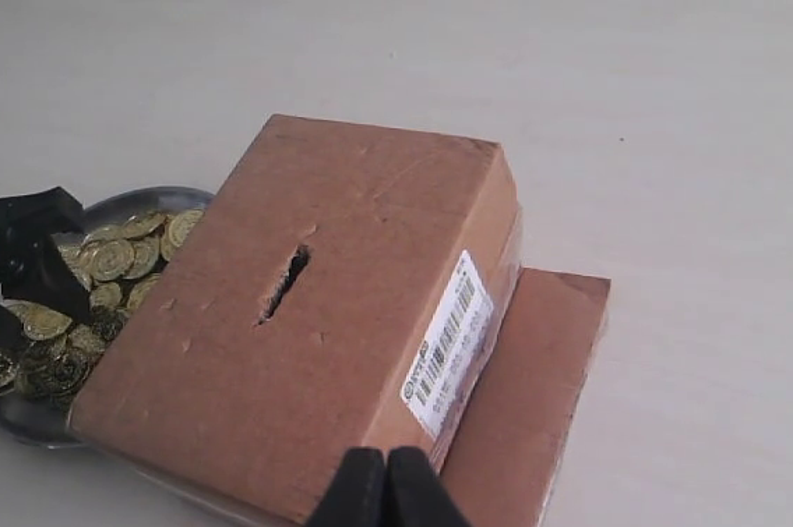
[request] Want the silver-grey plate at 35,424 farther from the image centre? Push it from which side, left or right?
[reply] Right
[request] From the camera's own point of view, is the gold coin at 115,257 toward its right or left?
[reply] Left
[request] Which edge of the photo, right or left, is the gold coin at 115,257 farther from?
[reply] Right
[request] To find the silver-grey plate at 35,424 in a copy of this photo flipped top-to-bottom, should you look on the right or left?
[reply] Left
